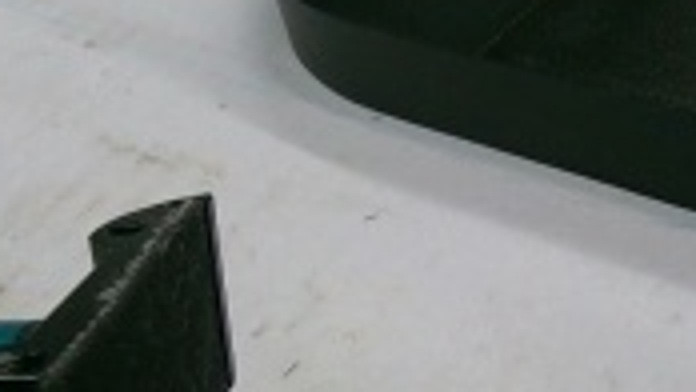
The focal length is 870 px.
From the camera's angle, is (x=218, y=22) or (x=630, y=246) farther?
(x=218, y=22)

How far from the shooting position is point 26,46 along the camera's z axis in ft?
1.059

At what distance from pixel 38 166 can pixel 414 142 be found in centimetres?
11.0

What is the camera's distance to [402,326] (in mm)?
193

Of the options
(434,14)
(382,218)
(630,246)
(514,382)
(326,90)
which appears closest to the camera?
(514,382)

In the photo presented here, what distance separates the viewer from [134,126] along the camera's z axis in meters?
0.272

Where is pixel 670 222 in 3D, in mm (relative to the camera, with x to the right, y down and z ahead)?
(77, 6, 201)

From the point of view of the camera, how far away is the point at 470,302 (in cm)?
19.4

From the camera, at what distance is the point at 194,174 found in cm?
24.8

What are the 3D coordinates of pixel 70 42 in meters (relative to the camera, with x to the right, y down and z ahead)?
(-0.093, -0.051, 0.319)

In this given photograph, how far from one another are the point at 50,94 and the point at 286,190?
0.103 m

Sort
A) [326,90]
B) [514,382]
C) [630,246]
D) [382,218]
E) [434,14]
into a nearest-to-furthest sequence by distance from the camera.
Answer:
[514,382] → [630,246] → [382,218] → [326,90] → [434,14]

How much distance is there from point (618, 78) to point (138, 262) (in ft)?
0.517

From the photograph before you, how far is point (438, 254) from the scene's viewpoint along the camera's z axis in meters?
0.207

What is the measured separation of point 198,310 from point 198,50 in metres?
0.198

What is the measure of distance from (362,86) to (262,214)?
0.159ft

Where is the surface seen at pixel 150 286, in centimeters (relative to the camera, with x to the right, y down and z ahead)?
(-2.1, 1.0, 9.5)

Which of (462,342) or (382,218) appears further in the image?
(382,218)

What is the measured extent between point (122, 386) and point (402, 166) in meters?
0.154

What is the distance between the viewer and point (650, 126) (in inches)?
7.66

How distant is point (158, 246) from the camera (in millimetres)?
100

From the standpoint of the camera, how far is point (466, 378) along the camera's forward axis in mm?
179

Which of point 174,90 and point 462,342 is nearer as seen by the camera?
point 462,342
